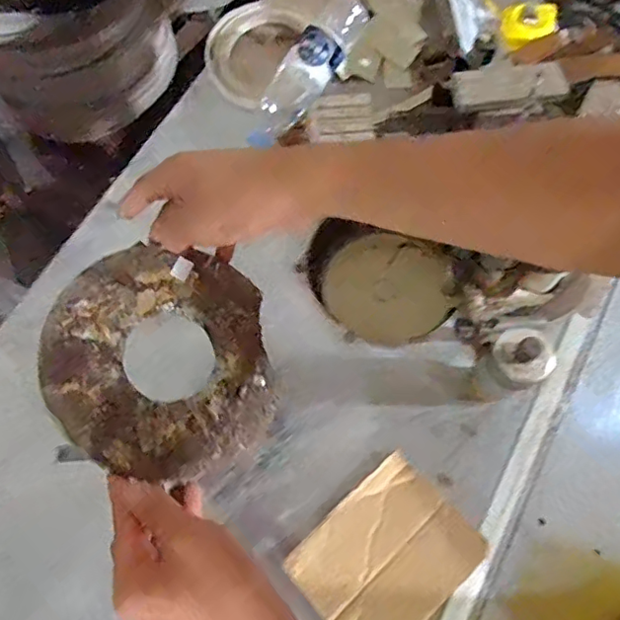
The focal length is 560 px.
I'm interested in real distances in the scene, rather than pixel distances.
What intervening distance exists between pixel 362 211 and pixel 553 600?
1.506 ft

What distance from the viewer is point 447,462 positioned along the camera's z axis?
601 millimetres

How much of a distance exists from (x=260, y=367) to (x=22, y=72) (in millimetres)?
1319

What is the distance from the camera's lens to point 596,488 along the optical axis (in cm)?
59.7

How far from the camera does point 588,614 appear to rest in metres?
0.557

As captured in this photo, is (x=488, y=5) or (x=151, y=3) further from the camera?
(x=151, y=3)

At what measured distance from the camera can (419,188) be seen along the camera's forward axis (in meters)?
0.362

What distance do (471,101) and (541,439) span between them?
392mm

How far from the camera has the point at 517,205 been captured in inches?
13.68

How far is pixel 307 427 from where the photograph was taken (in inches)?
24.56

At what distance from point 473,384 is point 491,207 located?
313mm

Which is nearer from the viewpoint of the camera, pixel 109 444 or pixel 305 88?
pixel 109 444

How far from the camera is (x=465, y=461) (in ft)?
1.963

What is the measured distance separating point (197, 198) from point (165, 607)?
0.847 ft

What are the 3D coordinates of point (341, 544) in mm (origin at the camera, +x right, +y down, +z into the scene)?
(32, 240, 569)

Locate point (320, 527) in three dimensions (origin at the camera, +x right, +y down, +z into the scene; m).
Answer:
(0.011, 0.224, 0.573)

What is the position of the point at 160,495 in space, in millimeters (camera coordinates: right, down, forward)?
(-102, 126, 379)

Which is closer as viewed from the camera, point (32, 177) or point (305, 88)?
point (305, 88)

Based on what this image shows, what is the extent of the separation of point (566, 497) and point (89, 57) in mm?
1541

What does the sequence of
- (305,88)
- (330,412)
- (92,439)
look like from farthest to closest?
(305,88) > (330,412) > (92,439)

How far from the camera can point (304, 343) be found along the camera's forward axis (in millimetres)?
661

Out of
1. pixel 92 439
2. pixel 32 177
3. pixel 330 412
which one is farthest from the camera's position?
pixel 32 177

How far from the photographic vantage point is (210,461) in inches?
17.31
